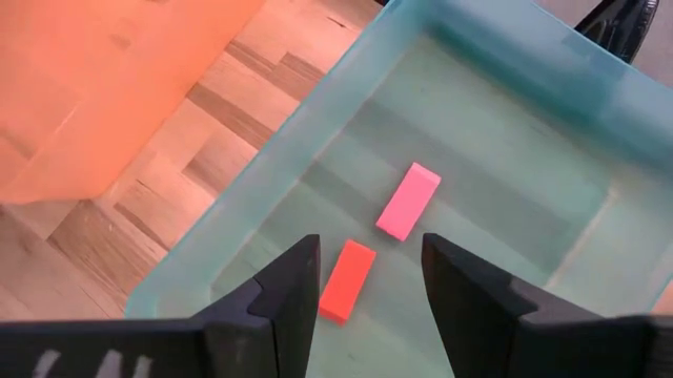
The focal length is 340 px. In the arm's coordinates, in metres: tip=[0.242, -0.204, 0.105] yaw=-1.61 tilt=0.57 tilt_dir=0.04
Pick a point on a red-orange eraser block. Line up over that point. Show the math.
Red-orange eraser block: pixel (355, 257)
Going straight down, the gripper lands at: (369, 254)
Gap right in the picture ≈ -0.009 m
Gap up in the picture ≈ -0.001 m
Picture right, in the arm's axes = (cos(yaw), sin(yaw)) = (cos(-1.61), sin(-1.61)) = (-0.039, -0.999)
Picture up, in the arm's axes = (-sin(yaw), cos(yaw)) = (0.999, -0.039)
Move = gap right · picture right + gap up · picture up = -0.009 · (-0.039, -0.999) + (-0.001) · (0.999, -0.039) = (-0.001, 0.009) m
Goal = tip + move = (0.242, -0.204) + (-0.001, 0.009) = (0.241, -0.195) m
Length of the move = √((-0.001)² + 0.009²) = 0.009 m
Lined up to begin with (within 0.02 m)? 0.009 < 0.02, so yes
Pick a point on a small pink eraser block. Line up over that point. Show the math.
Small pink eraser block: pixel (414, 192)
Going straight down, the gripper lands at: (369, 254)
Gap right in the picture ≈ 0.029 m
Gap up in the picture ≈ 0.040 m
Picture right, in the arm's axes = (cos(yaw), sin(yaw)) = (cos(-1.61), sin(-1.61)) = (-0.039, -0.999)
Picture up, in the arm's axes = (-sin(yaw), cos(yaw)) = (0.999, -0.039)
Move = gap right · picture right + gap up · picture up = 0.029 · (-0.039, -0.999) + 0.040 · (0.999, -0.039) = (0.039, -0.031) m
Goal = tip + move = (0.242, -0.204) + (0.039, -0.031) = (0.281, -0.235) m
Length of the move = √(0.039² + (-0.031)²) = 0.050 m
Lined up to begin with (within 0.02 m)? 0.050 ≥ 0.02, so no
